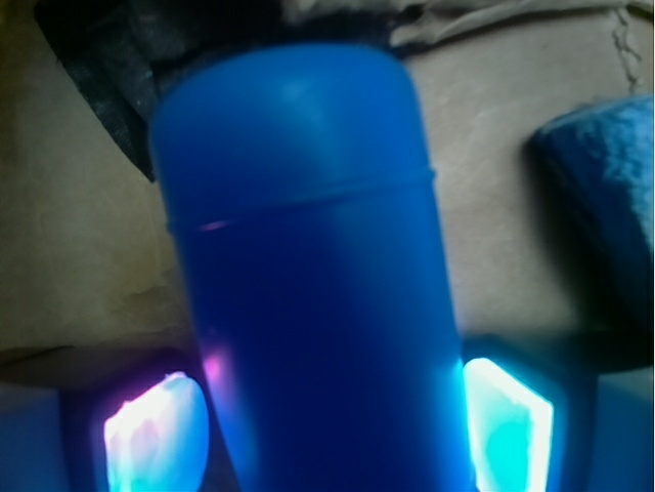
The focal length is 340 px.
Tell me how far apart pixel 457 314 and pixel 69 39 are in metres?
0.089

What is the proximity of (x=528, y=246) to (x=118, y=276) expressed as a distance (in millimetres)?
80

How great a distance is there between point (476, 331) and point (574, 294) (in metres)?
0.021

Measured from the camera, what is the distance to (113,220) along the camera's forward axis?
6.6 centimetres

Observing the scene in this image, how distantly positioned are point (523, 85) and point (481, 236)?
29 mm

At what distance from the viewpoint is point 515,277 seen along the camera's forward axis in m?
0.063

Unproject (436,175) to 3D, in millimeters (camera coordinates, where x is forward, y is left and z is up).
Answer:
(63, -23, 14)

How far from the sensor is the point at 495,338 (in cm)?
6.3

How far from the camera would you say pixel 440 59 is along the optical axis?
0.061 m

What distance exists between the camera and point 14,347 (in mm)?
71

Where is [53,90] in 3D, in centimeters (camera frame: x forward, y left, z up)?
(6.4, 5.3, 3.3)

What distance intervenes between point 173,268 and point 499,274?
0.063 meters

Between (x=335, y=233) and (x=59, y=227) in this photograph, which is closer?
(x=335, y=233)

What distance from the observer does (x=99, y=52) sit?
0.183ft

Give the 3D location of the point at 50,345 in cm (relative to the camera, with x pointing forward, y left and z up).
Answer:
(7.0, 5.7, -2.1)

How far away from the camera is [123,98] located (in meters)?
0.060

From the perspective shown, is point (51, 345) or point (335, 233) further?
point (51, 345)

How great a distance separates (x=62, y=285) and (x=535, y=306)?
0.096 m

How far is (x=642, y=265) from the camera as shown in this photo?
54mm

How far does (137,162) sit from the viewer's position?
0.212 feet
